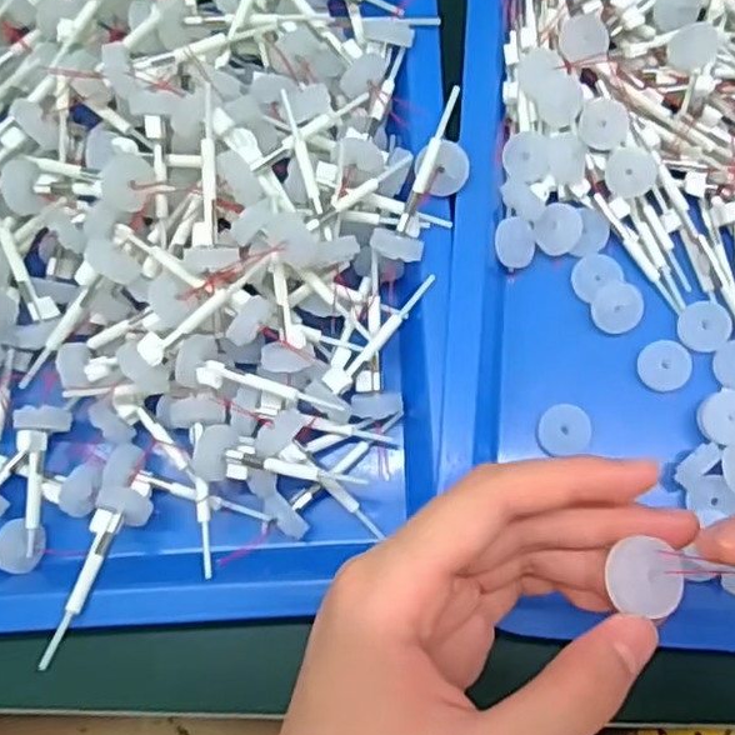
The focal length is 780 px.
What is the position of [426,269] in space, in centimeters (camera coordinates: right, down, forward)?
(2.5, -3.9, 31.0)

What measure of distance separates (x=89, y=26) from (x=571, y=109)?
0.203 meters

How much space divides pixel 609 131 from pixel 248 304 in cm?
17.2

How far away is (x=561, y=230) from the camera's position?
32.5 cm

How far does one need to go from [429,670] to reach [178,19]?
0.866 feet

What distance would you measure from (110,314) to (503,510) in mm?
202

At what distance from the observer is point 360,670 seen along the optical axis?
0.188 meters

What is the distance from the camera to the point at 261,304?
304mm

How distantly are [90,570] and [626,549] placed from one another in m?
0.200

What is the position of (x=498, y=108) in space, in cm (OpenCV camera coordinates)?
(5.7, -11.0, 32.8)

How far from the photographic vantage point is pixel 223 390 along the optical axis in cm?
31.1

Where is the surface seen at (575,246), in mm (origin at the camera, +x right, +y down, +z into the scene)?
(90, -52, 329)

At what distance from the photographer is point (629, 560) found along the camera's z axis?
0.196m

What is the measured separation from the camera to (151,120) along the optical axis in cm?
30.6

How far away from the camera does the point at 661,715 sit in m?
0.324

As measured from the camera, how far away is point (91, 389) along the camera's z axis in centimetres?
31.5

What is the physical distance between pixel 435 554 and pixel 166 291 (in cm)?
16.3

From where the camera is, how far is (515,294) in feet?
1.085
